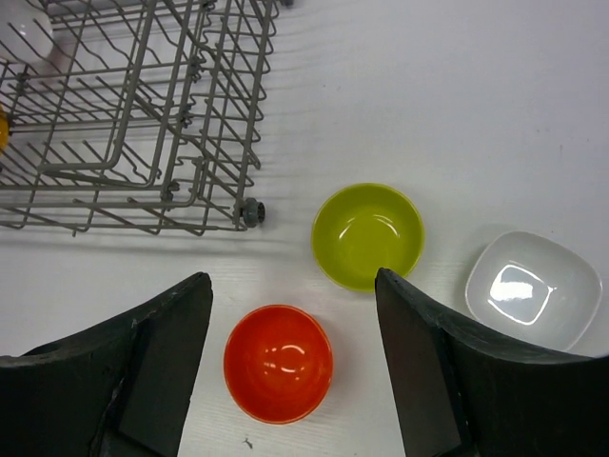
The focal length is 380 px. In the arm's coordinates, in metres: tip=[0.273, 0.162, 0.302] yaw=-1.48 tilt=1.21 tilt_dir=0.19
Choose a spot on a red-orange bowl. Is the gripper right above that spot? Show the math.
Red-orange bowl: pixel (278, 352)
Spot straight below the gripper: (368, 329)
Error right in the image ~ -0.096 m
Error up in the image ~ -0.023 m
Image right, in the arm's axes = (cos(yaw), sin(yaw)) = (cos(-1.48), sin(-1.48)) = (0.091, -0.996)
Image up, in the arm's axes = (-sin(yaw), cos(yaw)) = (0.996, 0.091)
Move = error right * image right + error up * image up = -0.096 * (0.091, -0.996) + (-0.023) * (0.996, 0.091) = (-0.032, 0.094) m
New position = tip + move = (0.273, 0.162) + (-0.032, 0.094) = (0.241, 0.256) m
Distance to move = sqrt((-0.032)**2 + 0.094**2) = 0.099 m
Lined up (within 0.02 m)? 0.099 >= 0.02, so no
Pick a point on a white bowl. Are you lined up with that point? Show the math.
White bowl: pixel (531, 289)
Spot straight below the gripper: (368, 329)
Error right in the image ~ 0.164 m
Error up in the image ~ 0.031 m
Image right, in the arm's axes = (cos(yaw), sin(yaw)) = (cos(-1.48), sin(-1.48)) = (0.091, -0.996)
Image up, in the arm's axes = (-sin(yaw), cos(yaw)) = (0.996, 0.091)
Move = error right * image right + error up * image up = 0.164 * (0.091, -0.996) + 0.031 * (0.996, 0.091) = (0.046, -0.161) m
New position = tip + move = (0.273, 0.162) + (0.046, -0.161) = (0.319, 0.001) m
Distance to move = sqrt(0.046**2 + (-0.161)**2) = 0.167 m
Lined up (within 0.02 m)? 0.167 >= 0.02, so no
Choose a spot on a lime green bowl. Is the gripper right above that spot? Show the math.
Lime green bowl: pixel (368, 228)
Spot straight below the gripper: (368, 329)
Error right in the image ~ 0.009 m
Error up in the image ~ 0.108 m
Image right, in the arm's axes = (cos(yaw), sin(yaw)) = (cos(-1.48), sin(-1.48)) = (0.091, -0.996)
Image up, in the arm's axes = (-sin(yaw), cos(yaw)) = (0.996, 0.091)
Move = error right * image right + error up * image up = 0.009 * (0.091, -0.996) + 0.108 * (0.996, 0.091) = (0.108, 0.001) m
New position = tip + move = (0.273, 0.162) + (0.108, 0.001) = (0.381, 0.163) m
Distance to move = sqrt(0.108**2 + 0.001**2) = 0.108 m
Lined up (within 0.02 m)? 0.108 >= 0.02, so no
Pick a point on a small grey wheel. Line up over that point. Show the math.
Small grey wheel: pixel (252, 211)
Spot straight below the gripper: (368, 329)
Error right in the image ~ -0.118 m
Error up in the image ~ 0.129 m
Image right, in the arm's axes = (cos(yaw), sin(yaw)) = (cos(-1.48), sin(-1.48)) = (0.091, -0.996)
Image up, in the arm's axes = (-sin(yaw), cos(yaw)) = (0.996, 0.091)
Move = error right * image right + error up * image up = -0.118 * (0.091, -0.996) + 0.129 * (0.996, 0.091) = (0.118, 0.129) m
New position = tip + move = (0.273, 0.162) + (0.118, 0.129) = (0.391, 0.291) m
Distance to move = sqrt(0.118**2 + 0.129**2) = 0.175 m
Lined up before moving (within 0.02 m)? 0.175 >= 0.02, so no
